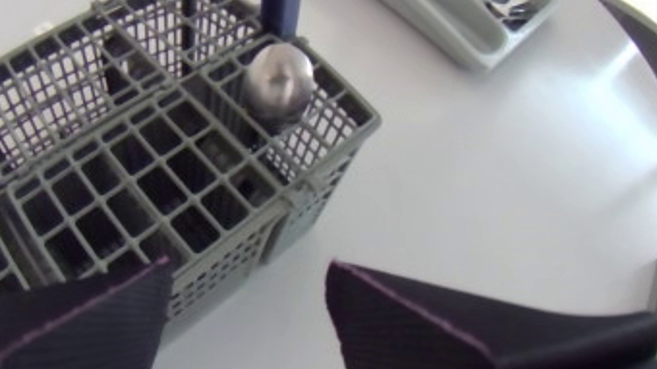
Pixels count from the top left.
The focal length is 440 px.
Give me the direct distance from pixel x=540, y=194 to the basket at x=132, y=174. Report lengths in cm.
34.8 cm.
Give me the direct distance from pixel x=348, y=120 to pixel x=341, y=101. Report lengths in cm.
1.6 cm.
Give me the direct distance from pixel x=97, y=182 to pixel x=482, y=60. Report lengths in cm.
36.0 cm.
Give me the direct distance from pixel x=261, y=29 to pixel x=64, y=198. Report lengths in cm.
12.6 cm.
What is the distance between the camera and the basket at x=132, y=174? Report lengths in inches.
6.5 in.
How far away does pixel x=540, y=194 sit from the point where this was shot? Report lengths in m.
0.375 m.
